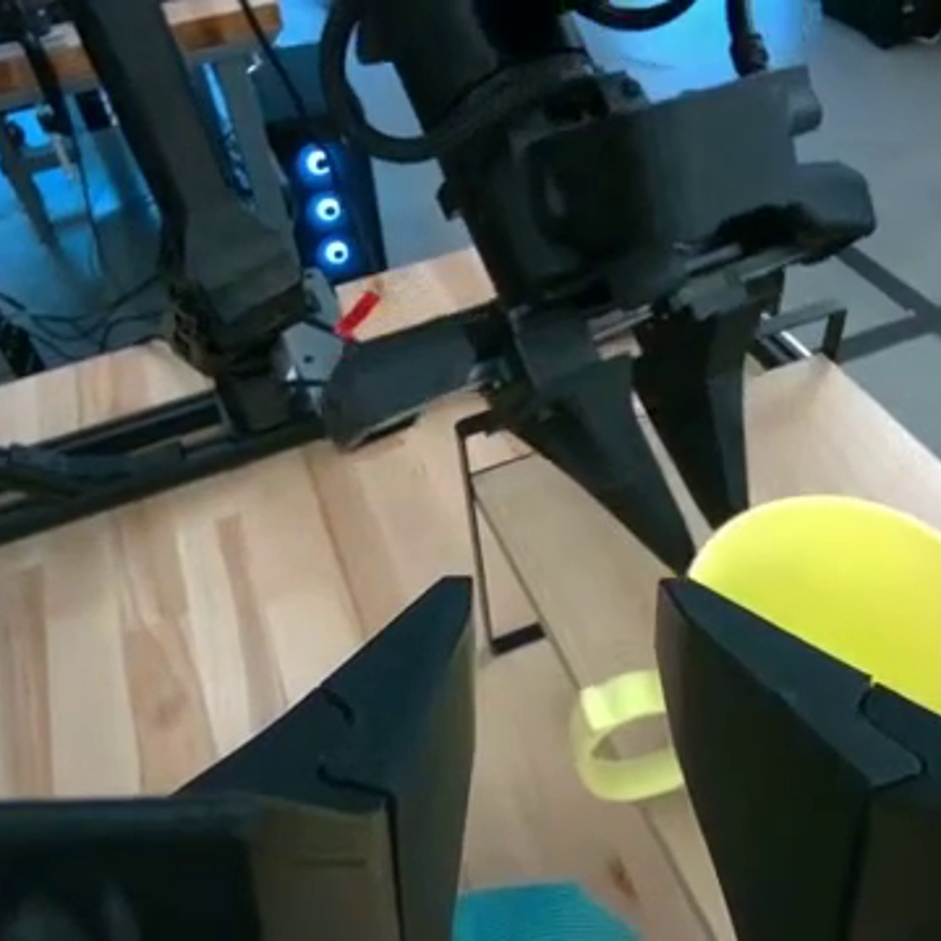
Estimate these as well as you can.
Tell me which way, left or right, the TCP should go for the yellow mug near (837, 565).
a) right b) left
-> a
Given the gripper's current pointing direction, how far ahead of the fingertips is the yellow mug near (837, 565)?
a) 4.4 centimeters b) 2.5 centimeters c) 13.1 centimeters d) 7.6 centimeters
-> c
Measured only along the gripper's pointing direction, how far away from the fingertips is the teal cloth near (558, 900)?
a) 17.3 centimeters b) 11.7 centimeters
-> a
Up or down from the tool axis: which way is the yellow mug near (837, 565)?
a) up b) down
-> b
